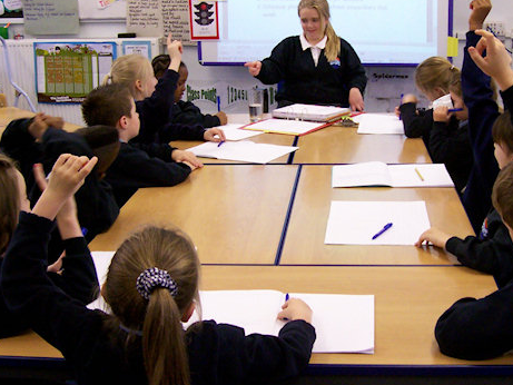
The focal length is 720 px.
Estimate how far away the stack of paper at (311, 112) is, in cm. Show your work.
Edge pixels: (273, 110), (348, 115)
Actual size ≈ 38.0 cm
Size in the image = √((348 - 273)² + (115 - 110)²) = 75 px
Distance = focal length × actual size / size in the image = 720 × 38.0 / 75 = 364.8 cm
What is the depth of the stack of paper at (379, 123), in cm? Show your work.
Edge pixels: (355, 121), (402, 122)
Actual size ≈ 23.2 cm
Size in the image = √((402 - 355)² + (122 - 121)²) = 47 px
Distance = focal length × actual size / size in the image = 720 × 23.2 / 47 = 355.4 cm
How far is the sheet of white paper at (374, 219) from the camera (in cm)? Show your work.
Edge pixels: (326, 223), (430, 223)
Actual size ≈ 30.0 cm
Size in the image = 430 - 326 = 104 px
Distance = focal length × actual size / size in the image = 720 × 30.0 / 104 = 207.7 cm
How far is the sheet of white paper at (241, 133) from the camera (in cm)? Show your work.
Edge pixels: (222, 131), (261, 133)
Actual size ≈ 18.1 cm
Size in the image = √((261 - 222)² + (133 - 131)²) = 39 px
Distance = focal length × actual size / size in the image = 720 × 18.1 / 39 = 334.2 cm
